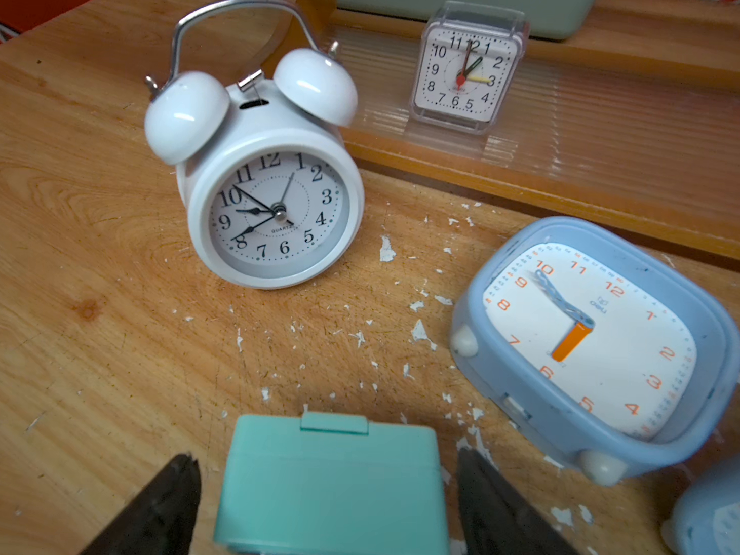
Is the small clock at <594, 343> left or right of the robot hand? right
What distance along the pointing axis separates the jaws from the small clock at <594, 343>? about 5.8 centimetres
